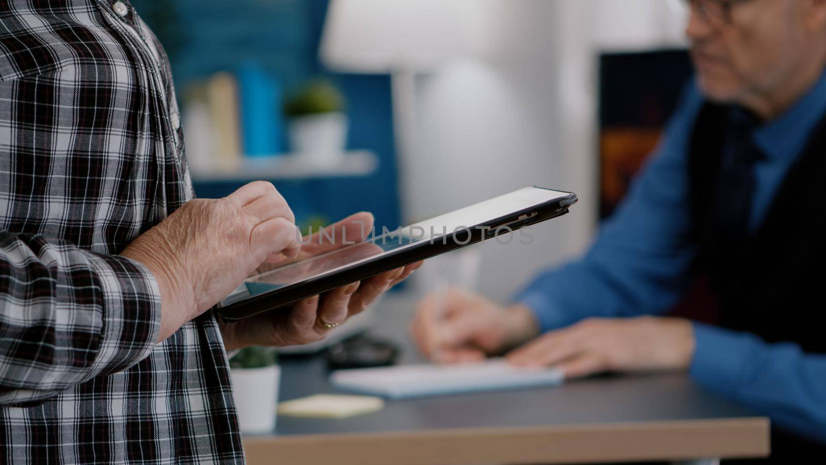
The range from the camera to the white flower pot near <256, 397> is 1024 mm.
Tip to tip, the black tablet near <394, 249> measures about 258 mm.
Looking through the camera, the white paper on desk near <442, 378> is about 1159 mm away.
